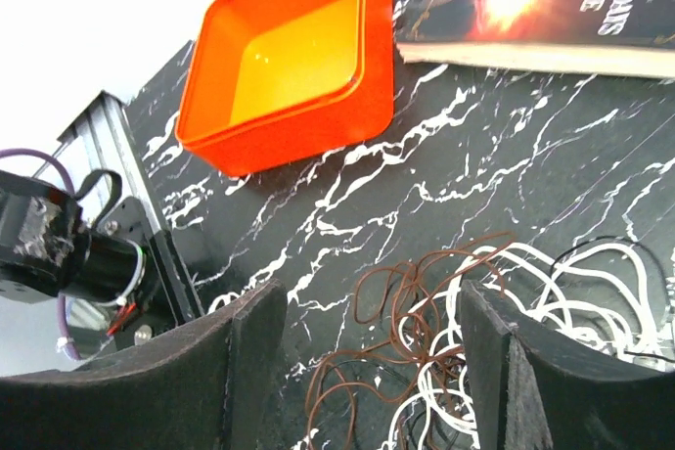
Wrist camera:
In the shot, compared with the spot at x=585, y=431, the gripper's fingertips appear higher.
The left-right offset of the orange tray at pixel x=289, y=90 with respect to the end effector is 3.5 in left.
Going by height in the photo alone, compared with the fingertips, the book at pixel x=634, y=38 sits higher.
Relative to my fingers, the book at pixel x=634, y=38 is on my right.
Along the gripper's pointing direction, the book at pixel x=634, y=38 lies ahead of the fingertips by 7.1 in.
